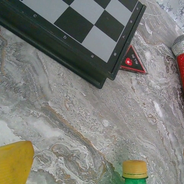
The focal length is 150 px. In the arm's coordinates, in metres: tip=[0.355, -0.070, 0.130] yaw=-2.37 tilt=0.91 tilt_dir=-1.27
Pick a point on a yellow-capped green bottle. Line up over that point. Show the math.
Yellow-capped green bottle: pixel (134, 172)
Where the gripper would land: (62, 146)
Offset right in the picture ≈ 0.077 m
Offset up in the picture ≈ -0.029 m
Picture right, in the arm's axes = (cos(yaw), sin(yaw)) = (cos(-2.37), sin(-2.37)) = (-0.717, -0.697)
Picture up, in the arm's axes = (-sin(yaw), cos(yaw)) = (0.697, -0.717)
Move = offset right * picture right + offset up * picture up = 0.077 * (-0.717, -0.697) + (-0.029) * (0.697, -0.717) = (-0.075, -0.033) m
New position = tip + move = (0.355, -0.070) + (-0.075, -0.033) = (0.280, -0.103) m
Distance to move = sqrt((-0.075)^2 + (-0.033)^2) = 0.082 m
Lined up already (within 0.02 m)? 0.082 >= 0.02, so no
